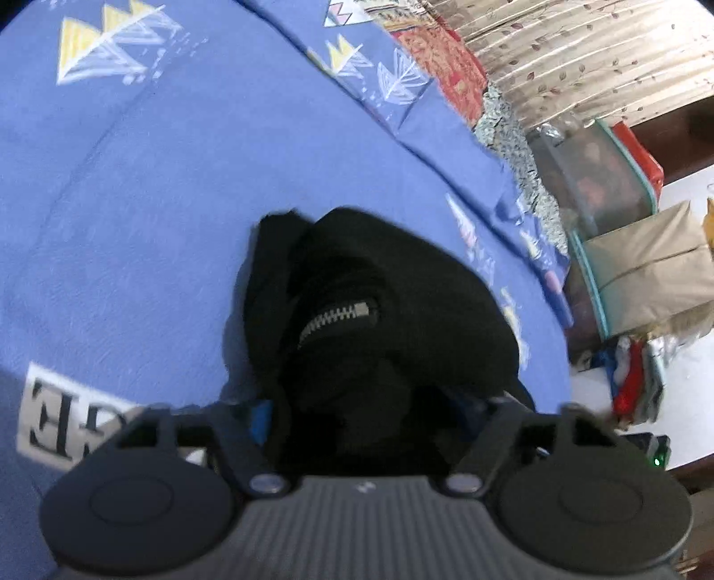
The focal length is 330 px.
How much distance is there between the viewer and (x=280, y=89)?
240 millimetres

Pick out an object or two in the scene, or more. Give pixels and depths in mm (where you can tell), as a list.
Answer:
- cardboard box [647, 268]: 673 mm
- blue bed sheet [134, 223]: 119 mm
- metal zipper [339, 315]

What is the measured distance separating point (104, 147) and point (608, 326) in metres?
1.030

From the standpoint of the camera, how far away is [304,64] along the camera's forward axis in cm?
29.1

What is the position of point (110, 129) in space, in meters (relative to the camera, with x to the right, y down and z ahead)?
(-0.130, -0.090, 0.112)

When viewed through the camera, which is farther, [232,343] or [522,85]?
[522,85]

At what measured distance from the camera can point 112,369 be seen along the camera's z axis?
0.319 ft

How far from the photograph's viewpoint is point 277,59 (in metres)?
0.254

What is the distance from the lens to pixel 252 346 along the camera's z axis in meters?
0.141

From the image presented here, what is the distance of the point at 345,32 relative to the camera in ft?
1.099

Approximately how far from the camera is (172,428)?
77 mm

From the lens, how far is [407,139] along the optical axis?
0.408 metres

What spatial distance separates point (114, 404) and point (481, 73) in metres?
0.979

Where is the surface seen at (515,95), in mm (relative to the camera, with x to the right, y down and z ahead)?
(627, -884, 1075)

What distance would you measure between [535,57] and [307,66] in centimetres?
117.4

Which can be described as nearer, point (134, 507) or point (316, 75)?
point (134, 507)

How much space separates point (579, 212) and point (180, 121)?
1.145m

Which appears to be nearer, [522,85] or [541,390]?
[541,390]
